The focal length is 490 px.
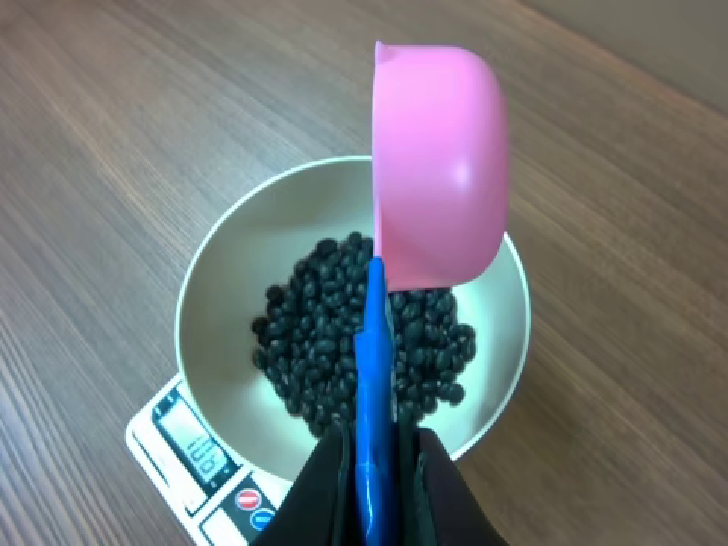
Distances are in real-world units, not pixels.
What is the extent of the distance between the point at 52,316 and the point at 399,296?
263 millimetres

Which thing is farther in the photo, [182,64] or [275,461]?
[182,64]

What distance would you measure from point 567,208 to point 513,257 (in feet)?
0.496

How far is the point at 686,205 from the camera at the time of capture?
34.4 centimetres

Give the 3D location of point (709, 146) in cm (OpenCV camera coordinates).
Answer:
(26.4, -9.7, 36.2)

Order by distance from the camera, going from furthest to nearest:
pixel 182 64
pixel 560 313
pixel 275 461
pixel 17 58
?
pixel 17 58 > pixel 182 64 > pixel 560 313 > pixel 275 461

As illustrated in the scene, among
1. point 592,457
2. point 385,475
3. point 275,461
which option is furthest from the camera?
point 592,457

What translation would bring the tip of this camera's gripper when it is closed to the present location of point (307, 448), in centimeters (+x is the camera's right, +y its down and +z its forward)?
(-3.3, 5.7, 16.2)

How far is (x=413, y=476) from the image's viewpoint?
0.078 meters

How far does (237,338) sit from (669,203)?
313 mm

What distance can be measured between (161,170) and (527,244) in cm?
29.8

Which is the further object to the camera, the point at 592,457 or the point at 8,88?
the point at 8,88

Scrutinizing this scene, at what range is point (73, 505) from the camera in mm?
311

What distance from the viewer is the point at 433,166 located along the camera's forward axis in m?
0.111

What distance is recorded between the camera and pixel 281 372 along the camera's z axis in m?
0.283

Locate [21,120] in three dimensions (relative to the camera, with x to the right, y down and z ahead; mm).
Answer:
(-311, -139, 455)

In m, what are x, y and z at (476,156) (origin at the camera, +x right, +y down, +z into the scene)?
(0.026, -0.026, 0.111)

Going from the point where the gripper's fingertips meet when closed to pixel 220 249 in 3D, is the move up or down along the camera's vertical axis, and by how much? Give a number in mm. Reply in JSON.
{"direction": "up", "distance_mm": 47}

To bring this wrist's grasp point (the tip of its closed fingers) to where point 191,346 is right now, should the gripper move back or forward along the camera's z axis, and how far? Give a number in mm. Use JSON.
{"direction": "forward", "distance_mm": 146}

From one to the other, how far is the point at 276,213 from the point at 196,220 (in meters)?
0.136

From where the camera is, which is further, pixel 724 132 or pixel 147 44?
pixel 147 44

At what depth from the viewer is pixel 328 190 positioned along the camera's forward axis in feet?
0.923

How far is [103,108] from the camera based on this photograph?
450 mm

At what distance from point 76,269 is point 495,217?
1.199 feet

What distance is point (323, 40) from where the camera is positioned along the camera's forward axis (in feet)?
1.491

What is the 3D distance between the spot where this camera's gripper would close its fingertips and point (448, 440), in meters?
0.147

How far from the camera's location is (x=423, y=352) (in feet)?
0.881
